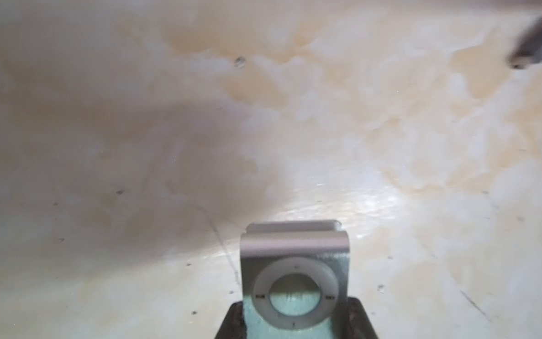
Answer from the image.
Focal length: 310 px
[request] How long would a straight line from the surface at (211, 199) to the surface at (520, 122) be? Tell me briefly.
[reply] Close to 6.3 inches.
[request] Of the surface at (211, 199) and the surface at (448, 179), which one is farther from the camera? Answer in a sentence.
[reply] The surface at (448, 179) is the more distant one.
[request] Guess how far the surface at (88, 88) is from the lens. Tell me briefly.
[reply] 4.4 inches, roughly.
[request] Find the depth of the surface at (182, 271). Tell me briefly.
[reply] Estimated at 5.3 inches.
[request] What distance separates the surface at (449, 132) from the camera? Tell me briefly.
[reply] Somewhere near 5.6 inches.
